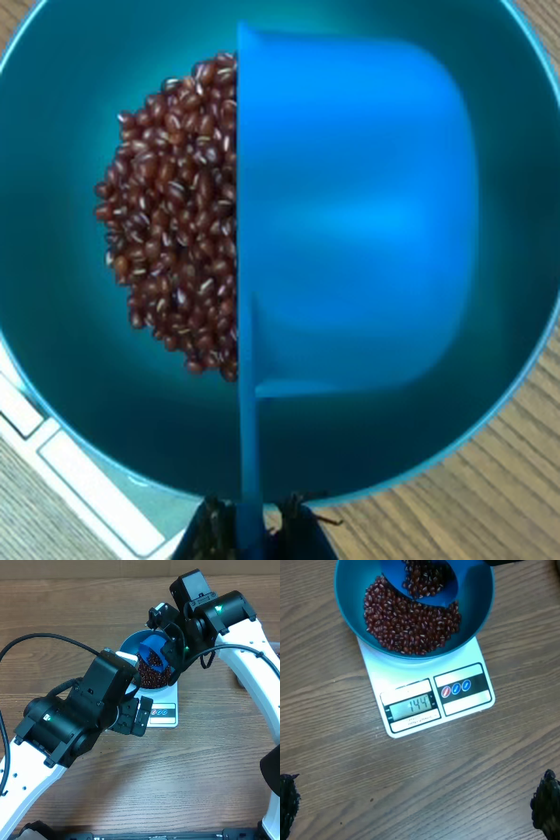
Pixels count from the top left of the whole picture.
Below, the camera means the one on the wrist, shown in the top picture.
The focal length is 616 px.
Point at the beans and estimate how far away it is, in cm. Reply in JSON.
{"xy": [177, 199], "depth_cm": 21.3}
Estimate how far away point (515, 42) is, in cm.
16.1
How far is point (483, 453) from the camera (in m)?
0.273
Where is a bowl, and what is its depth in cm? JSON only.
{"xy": [52, 127], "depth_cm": 19.7}
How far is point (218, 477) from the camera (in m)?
0.183
